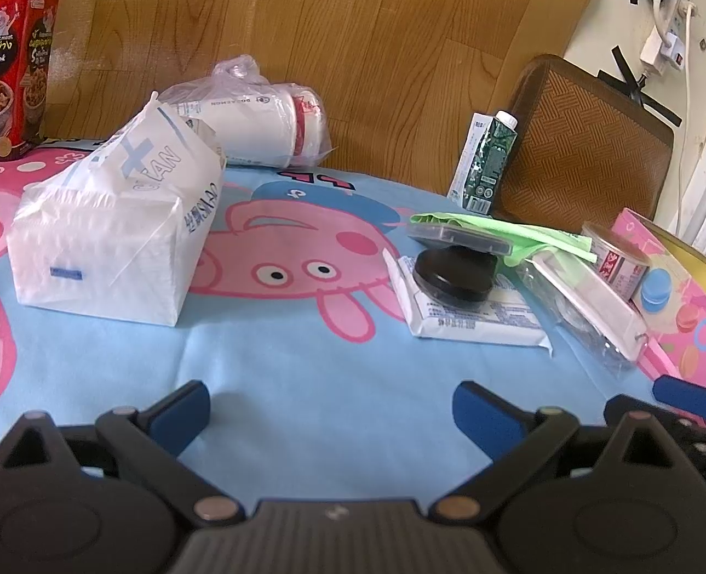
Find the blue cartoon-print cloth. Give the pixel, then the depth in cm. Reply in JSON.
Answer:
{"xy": [305, 353], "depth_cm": 19.0}

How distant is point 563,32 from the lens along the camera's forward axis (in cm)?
42.5

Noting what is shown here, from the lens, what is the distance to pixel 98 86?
1.292 ft

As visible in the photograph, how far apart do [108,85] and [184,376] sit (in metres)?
0.444

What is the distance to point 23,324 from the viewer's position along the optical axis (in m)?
0.144

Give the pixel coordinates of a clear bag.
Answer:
(261, 120)

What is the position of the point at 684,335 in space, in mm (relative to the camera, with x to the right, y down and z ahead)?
(304, 44, 279)

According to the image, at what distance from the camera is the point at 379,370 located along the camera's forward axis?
19.4 centimetres

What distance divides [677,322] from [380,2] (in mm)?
468

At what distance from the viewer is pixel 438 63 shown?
0.452m

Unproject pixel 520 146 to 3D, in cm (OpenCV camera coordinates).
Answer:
(23.1, -19.2, 50.6)

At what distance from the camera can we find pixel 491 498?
2.47 inches

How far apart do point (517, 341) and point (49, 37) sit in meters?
0.511

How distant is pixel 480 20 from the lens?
41.5 centimetres

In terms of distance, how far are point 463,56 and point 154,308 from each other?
0.472m

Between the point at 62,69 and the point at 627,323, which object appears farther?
the point at 62,69

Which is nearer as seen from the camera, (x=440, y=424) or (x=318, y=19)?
(x=440, y=424)

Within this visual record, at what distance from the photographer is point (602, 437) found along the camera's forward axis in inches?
3.26

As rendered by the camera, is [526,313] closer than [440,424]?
No
